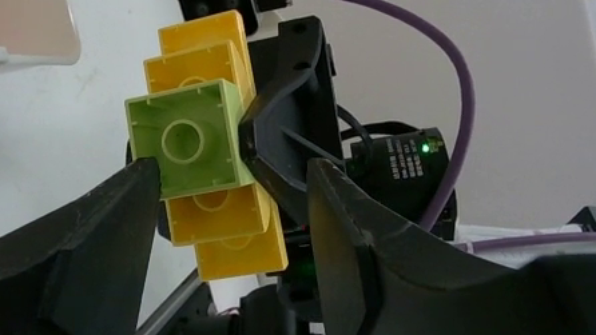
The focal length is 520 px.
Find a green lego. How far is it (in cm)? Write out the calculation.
Position in the image: (186, 138)
Opposite edges: (179, 88), (197, 194)
Apparent span = √((197 - 179)² + (194 - 88)²) = 108 px
True span ≈ 3.3 cm
Distance from the camera = focal length · true span / apparent span = 520 · 3.3 / 108 = 15.9 cm
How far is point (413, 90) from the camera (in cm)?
73.3
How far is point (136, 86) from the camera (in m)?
0.56
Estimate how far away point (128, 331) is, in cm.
11.7
